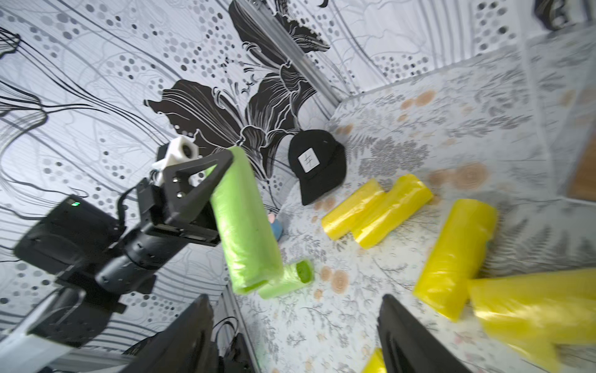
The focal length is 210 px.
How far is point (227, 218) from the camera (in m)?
0.20
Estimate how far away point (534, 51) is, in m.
0.33
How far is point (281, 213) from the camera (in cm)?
68.8
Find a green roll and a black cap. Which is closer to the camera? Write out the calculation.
Green roll: pixel (251, 250), depth ≈ 19.0 cm
Black cap: pixel (315, 153), depth ≈ 57.7 cm
Comparison: 19.0 < 57.7
Closer to the camera: green roll
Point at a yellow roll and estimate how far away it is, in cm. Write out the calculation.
Pixel: (454, 263)
Endpoints: (434, 308), (483, 202)
Size in pixels = √((483 - 434)² + (308 - 202)²) = 117 px
True size ≈ 12.9 cm
Distance from the camera = focal length · true size / size in pixels = 210 · 12.9 / 117 = 23.2 cm
